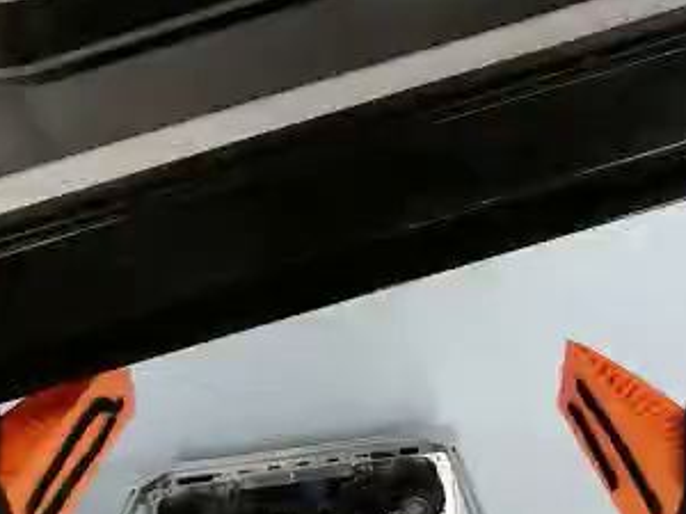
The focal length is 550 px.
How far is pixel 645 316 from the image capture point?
0.975 metres

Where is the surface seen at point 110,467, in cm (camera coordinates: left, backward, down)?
(42.0, -99.8, 38.1)

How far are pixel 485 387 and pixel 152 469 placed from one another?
0.621 meters

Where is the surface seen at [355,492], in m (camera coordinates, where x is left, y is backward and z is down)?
(-0.022, -0.948, 0.402)

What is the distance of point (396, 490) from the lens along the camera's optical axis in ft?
3.079

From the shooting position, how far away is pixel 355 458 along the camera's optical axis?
3.160ft

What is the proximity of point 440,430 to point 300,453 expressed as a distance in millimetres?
255

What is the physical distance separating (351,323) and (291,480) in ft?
0.956

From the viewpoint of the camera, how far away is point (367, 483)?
0.951 meters

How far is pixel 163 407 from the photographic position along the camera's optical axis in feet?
3.205

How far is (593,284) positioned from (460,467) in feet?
1.267

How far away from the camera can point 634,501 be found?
5.39 inches

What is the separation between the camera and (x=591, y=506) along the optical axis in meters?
1.058

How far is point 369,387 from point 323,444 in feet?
0.441

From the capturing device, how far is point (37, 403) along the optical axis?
144 millimetres

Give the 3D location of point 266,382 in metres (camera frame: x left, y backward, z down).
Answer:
(0.135, -0.974, 0.222)

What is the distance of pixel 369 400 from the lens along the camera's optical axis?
0.989 meters

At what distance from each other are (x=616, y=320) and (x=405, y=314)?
1.231 ft
